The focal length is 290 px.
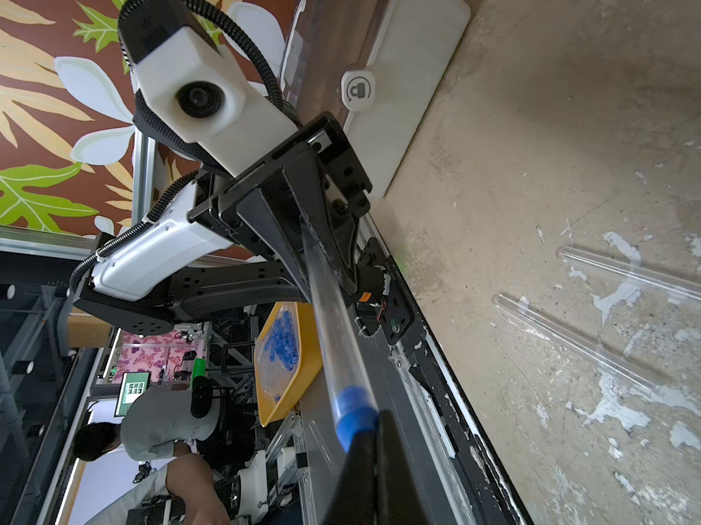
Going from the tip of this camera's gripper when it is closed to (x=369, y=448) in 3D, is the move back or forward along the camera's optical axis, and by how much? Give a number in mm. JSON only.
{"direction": "back", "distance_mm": 18}

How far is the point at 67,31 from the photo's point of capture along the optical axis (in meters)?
0.454

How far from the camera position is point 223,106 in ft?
0.476

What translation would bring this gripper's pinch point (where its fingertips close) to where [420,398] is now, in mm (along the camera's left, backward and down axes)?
(-95, -320, 131)

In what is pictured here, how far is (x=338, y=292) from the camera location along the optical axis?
0.472 feet

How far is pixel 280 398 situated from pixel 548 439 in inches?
24.14

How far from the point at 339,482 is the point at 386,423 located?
0.024 m

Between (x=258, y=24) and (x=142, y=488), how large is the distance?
112.1 centimetres

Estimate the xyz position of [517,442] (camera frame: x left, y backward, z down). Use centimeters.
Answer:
(-17.2, -29.1, 17.2)

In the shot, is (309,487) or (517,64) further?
(309,487)

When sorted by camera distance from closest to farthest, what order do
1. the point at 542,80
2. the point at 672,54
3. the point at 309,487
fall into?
1. the point at 672,54
2. the point at 542,80
3. the point at 309,487

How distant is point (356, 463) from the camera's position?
0.071 meters

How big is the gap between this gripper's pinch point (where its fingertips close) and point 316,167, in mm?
134

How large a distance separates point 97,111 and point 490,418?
730 mm

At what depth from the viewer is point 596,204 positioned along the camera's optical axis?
0.832 feet

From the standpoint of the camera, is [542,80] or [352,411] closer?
[352,411]

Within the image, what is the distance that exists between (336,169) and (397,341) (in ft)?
1.108

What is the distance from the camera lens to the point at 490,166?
0.363 meters

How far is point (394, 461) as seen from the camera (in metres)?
0.072

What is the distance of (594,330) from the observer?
0.244 meters

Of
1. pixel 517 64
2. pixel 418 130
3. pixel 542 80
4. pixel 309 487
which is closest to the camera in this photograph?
pixel 542 80

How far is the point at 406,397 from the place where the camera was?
0.443m

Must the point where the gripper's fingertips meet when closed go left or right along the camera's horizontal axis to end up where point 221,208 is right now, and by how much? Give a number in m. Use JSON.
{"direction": "left", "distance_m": 0.088}

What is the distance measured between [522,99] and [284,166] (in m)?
0.315

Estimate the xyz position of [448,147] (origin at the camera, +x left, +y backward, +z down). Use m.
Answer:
(-0.149, -0.435, -0.161)

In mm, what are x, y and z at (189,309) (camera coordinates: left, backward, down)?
(223, -429, 62)

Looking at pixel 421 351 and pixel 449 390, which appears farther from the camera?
pixel 421 351
